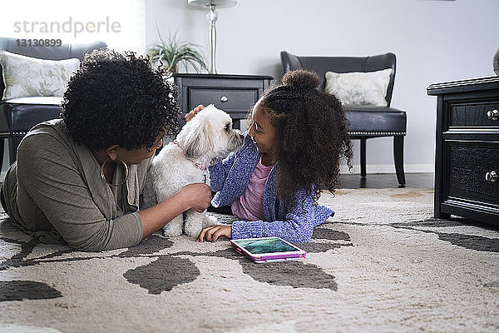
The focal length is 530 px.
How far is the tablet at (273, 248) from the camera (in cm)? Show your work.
Opposite edges: (230, 240), (306, 256)
Real size ≈ 22.3 cm
Size in the image = √((306 - 230)² + (256 - 240)²) = 78 px
Depth = focal length · real size / size in the image = 530 · 22.3 / 78 = 151.5 cm
